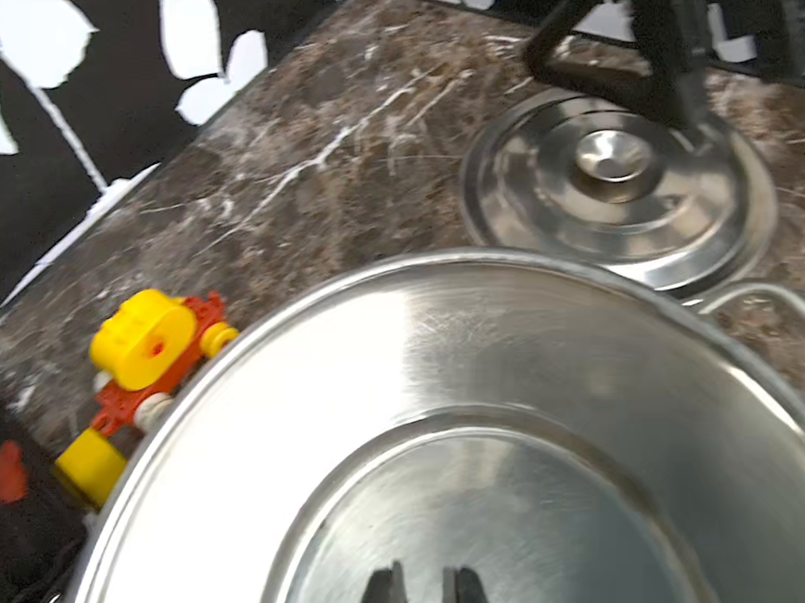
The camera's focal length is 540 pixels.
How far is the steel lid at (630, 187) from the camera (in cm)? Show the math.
True span ≈ 26.1 cm
Endpoints: (473, 146), (774, 226)
Apparent span = sqrt((774 - 473)^2 + (226 - 146)^2) = 311 px
Depth = focal length * true span / apparent span = 540 * 26.1 / 311 = 45.3 cm
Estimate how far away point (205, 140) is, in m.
0.572
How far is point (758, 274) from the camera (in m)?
0.407
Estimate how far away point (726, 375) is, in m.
0.194
